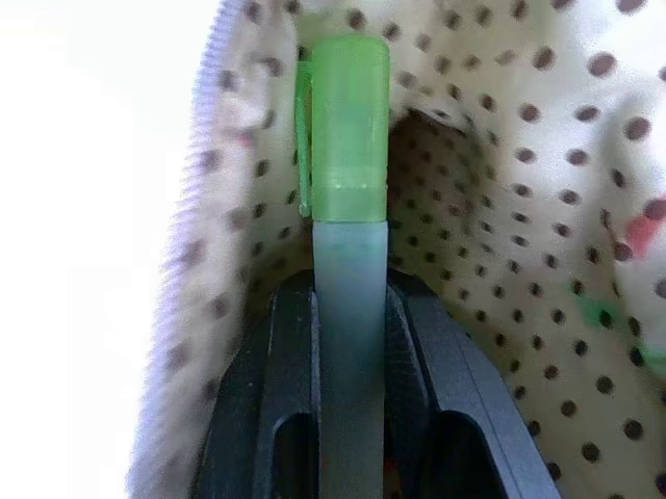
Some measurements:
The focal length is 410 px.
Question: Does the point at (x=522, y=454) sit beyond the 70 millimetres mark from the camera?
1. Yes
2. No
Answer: 2.

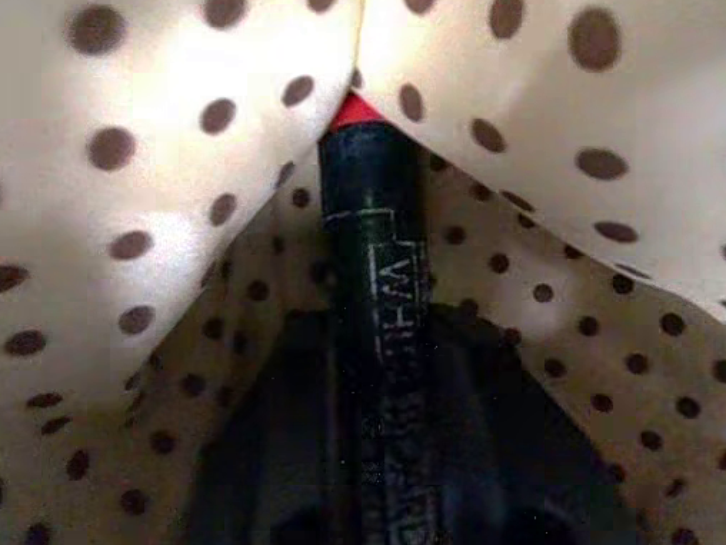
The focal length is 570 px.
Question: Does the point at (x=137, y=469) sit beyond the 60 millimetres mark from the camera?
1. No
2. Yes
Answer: 2.

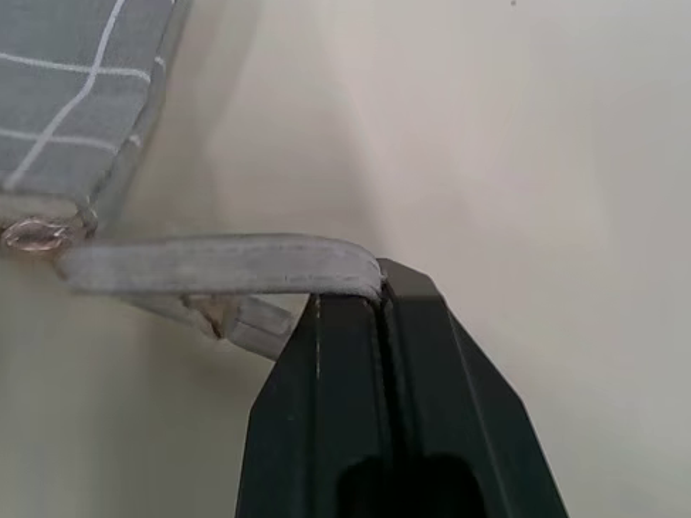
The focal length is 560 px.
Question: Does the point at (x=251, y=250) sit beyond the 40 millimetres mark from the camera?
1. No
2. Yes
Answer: 2.

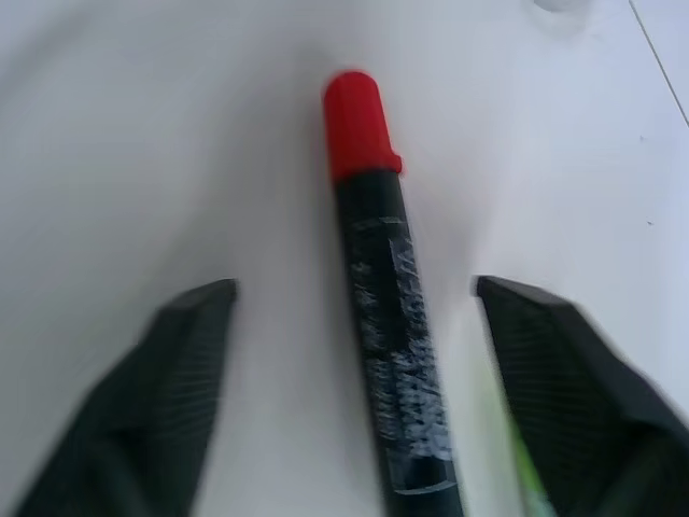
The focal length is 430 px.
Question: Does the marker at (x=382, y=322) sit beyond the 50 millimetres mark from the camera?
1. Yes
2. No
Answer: 1.

